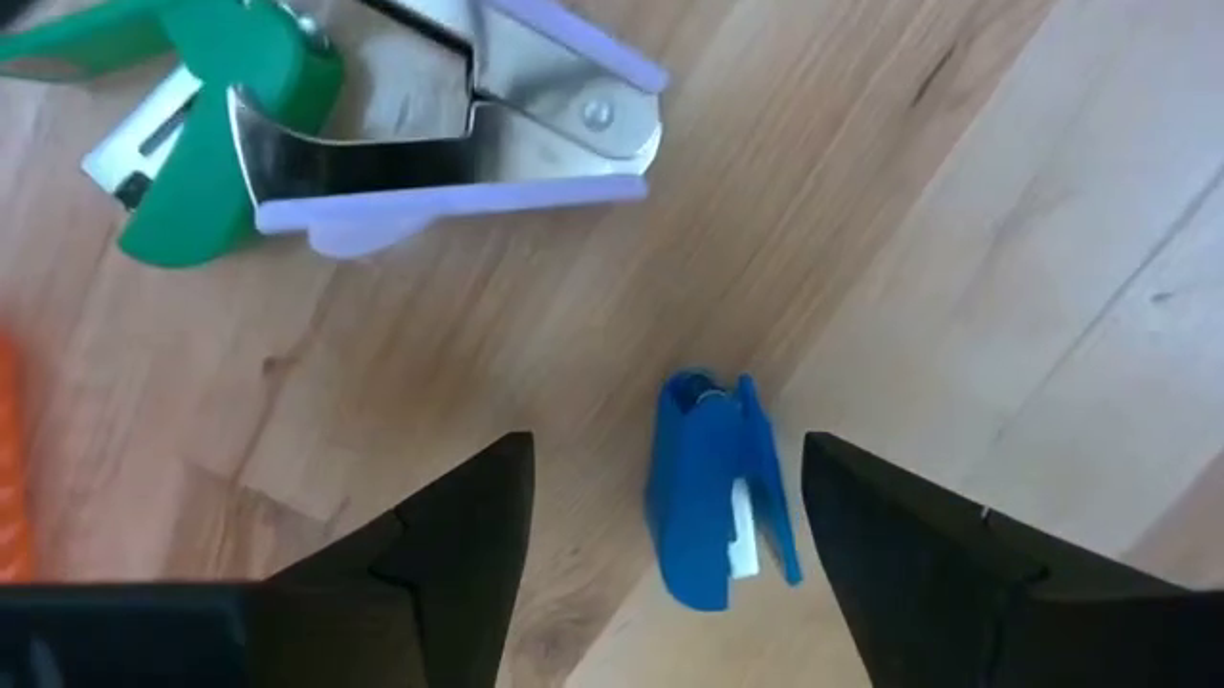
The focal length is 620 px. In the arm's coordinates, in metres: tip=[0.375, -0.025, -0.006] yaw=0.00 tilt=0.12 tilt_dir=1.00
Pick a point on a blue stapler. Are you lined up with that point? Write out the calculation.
Blue stapler: at (716, 490)
Where the gripper would land: (673, 457)
Gap right in the image ~ 0.006 m
Gap up in the image ~ -0.002 m
Image right, in the arm's axes = (cos(yaw), sin(yaw)) = (cos(0.00), sin(0.00)) = (1.000, 0.000)
Image up, in the arm's axes = (-sin(yaw), cos(yaw)) = (0.000, 1.000)
Move = gap right * image right + gap up * image up = 0.006 * (1.000, 0.000) + (-0.002) * (0.000, 1.000) = (0.006, -0.002) m
Target = tip + move = (0.375, -0.025) + (0.006, -0.002) = (0.381, -0.027) m
Length of the move = sqrt(0.006**2 + (-0.002)**2) = 0.006 m
Lined up (within 0.02 m)? 0.006 < 0.02, so yes
